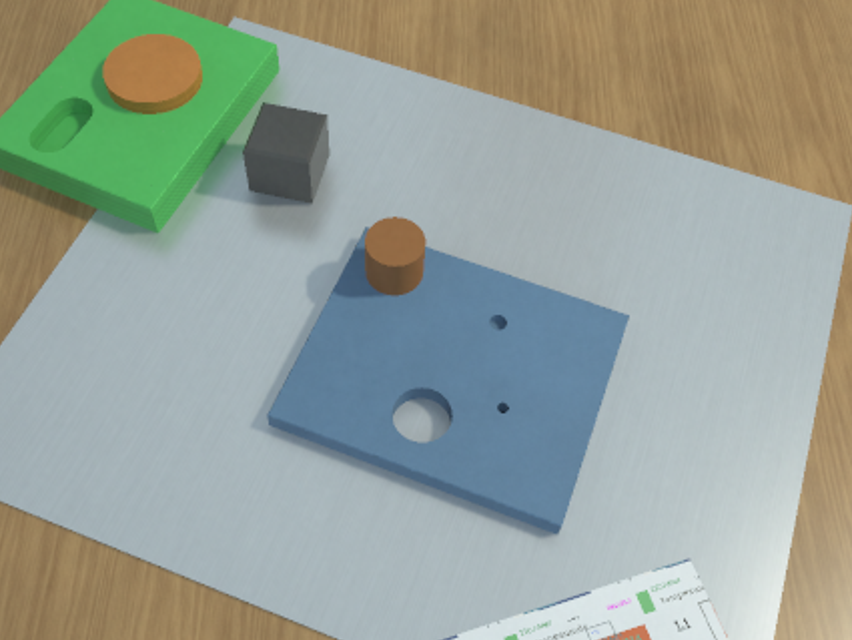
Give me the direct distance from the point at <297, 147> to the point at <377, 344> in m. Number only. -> 0.093
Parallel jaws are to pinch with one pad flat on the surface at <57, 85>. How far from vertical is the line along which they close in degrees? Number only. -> 0
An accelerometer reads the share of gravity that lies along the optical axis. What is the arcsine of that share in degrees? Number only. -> 58
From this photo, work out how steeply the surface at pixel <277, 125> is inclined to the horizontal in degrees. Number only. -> 0
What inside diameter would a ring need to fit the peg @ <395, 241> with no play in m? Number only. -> 0.024
